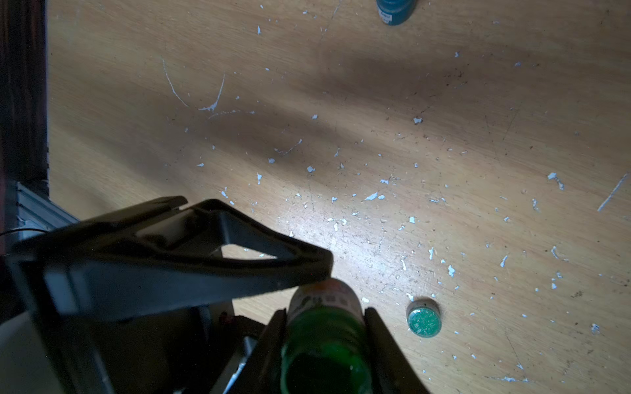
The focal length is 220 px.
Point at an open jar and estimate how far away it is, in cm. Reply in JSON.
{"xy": [324, 344], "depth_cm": 7.0}
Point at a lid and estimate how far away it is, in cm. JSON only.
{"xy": [423, 320], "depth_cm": 22.9}
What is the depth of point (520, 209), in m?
0.20
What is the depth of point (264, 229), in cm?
11.6
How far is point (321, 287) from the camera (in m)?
0.09
